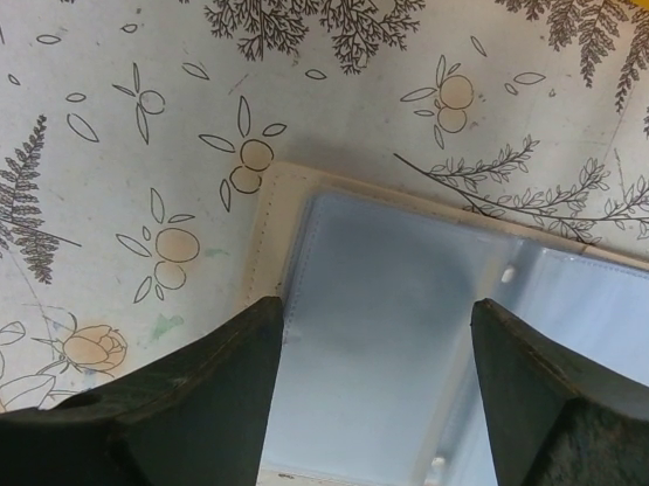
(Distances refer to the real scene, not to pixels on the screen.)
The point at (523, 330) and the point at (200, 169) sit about 0.10 metres from each other.
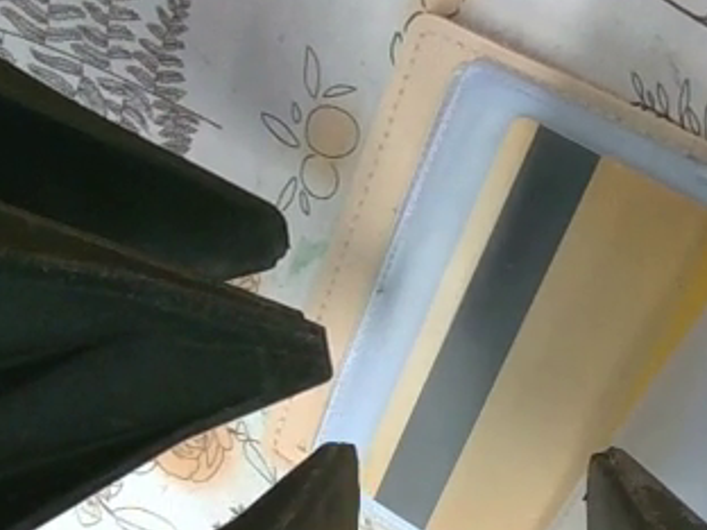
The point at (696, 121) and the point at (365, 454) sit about 0.10 metres from each other.
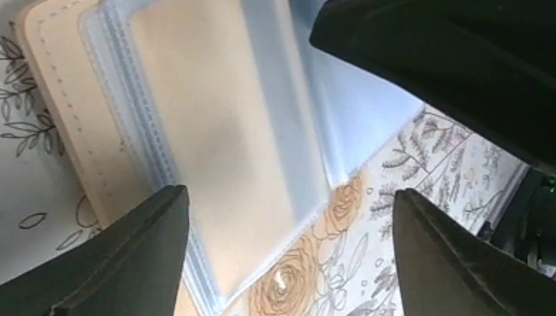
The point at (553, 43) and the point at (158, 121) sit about 0.10 metres from each other.
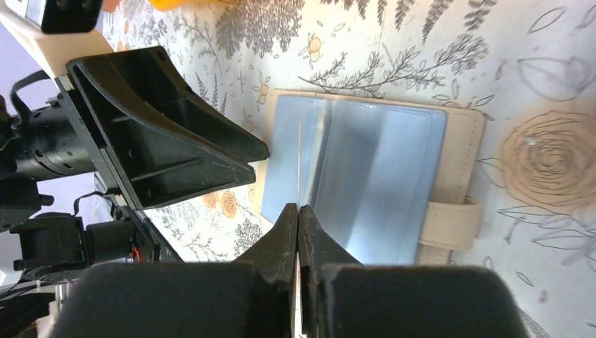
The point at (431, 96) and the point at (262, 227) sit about 0.17 metres from each other.
